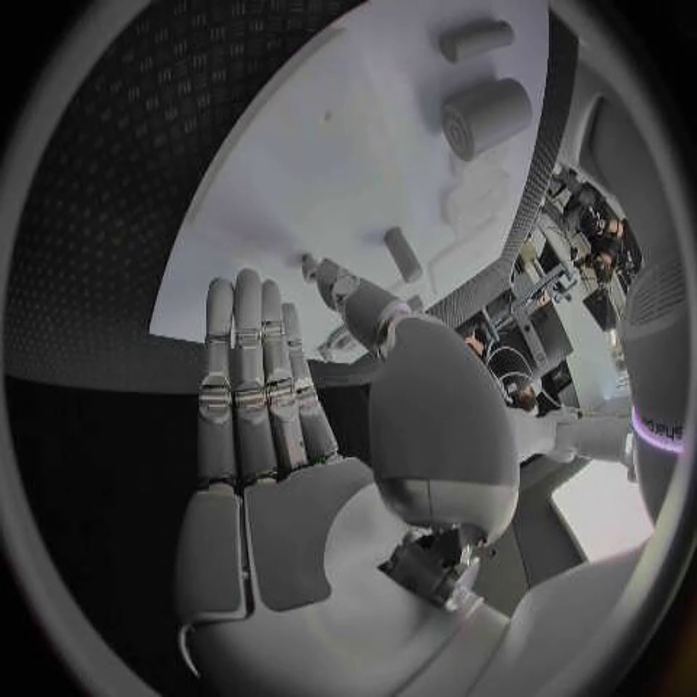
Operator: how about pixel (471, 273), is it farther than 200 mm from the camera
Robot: yes
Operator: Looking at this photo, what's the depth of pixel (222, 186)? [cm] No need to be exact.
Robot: 8 cm, roughly.
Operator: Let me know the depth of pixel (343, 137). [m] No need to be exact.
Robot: Around 0.08 m.
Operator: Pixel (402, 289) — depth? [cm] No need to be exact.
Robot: It's about 25 cm away.
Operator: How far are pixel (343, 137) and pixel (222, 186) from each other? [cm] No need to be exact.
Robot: It's about 7 cm.
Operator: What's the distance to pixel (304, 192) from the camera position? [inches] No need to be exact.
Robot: Roughly 4 in from the viewpoint.
